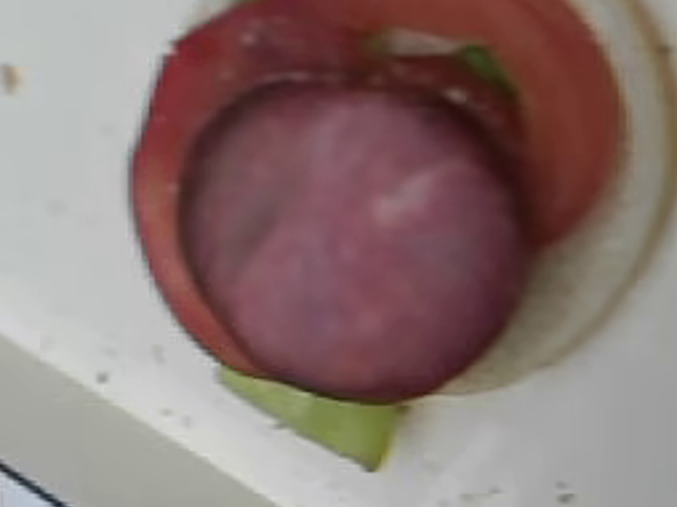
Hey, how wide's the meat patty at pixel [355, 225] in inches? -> 2.4 in
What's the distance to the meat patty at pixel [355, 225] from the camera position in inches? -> 8.1 in
